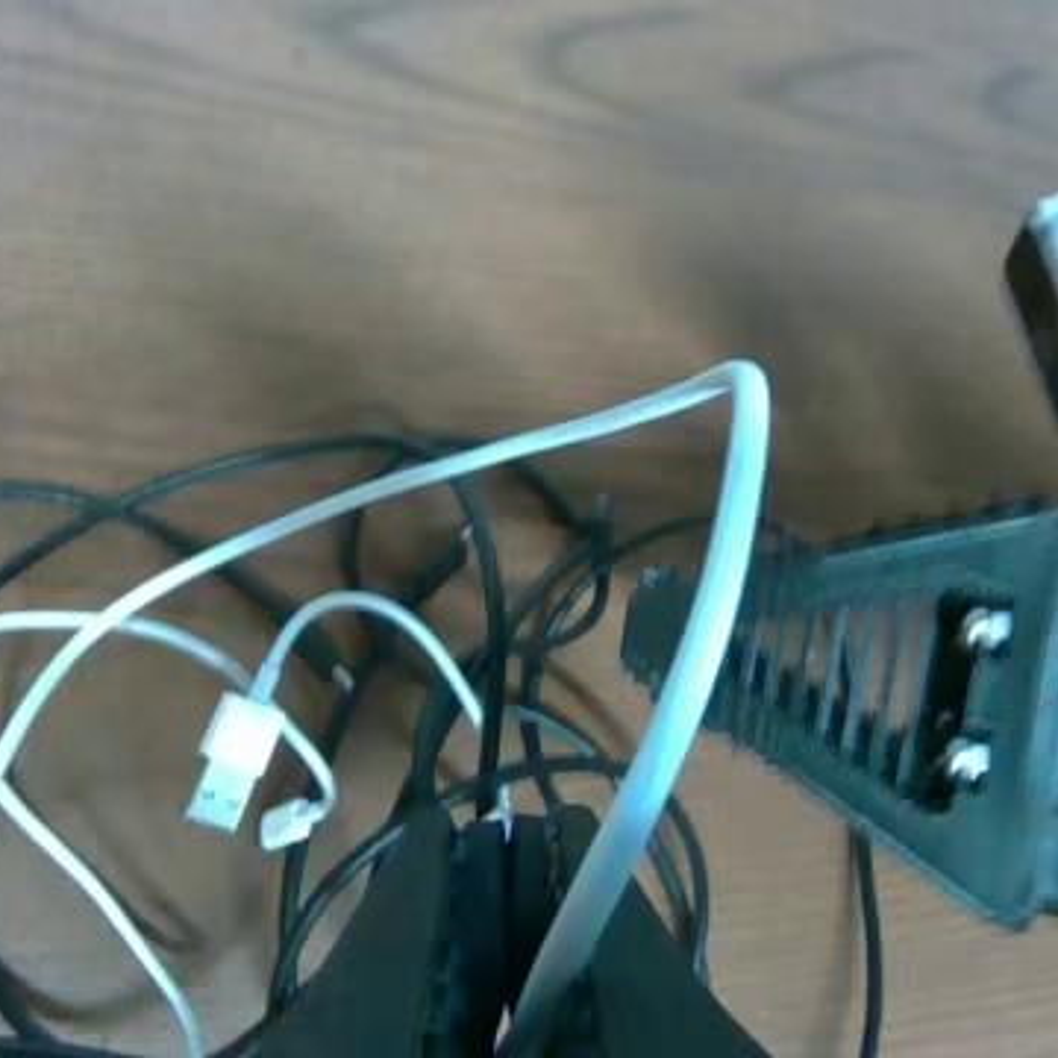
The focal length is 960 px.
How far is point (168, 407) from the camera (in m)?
0.301
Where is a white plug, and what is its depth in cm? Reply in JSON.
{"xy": [245, 724], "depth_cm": 25.7}
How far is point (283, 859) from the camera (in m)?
0.263
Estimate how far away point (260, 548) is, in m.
0.293
